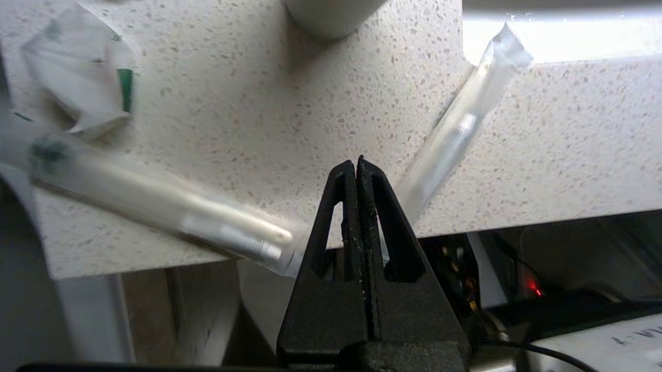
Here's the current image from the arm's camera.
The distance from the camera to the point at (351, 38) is 25.5 centimetres.
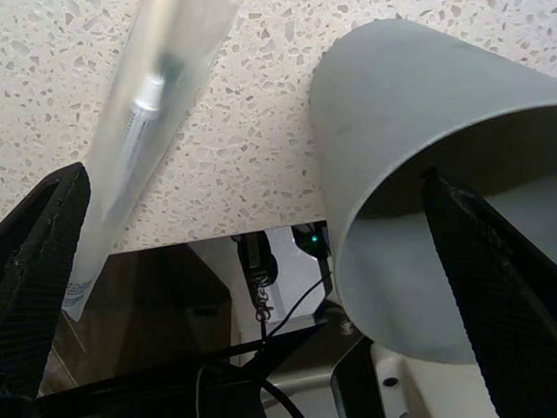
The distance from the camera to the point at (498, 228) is 10.8 centimetres.
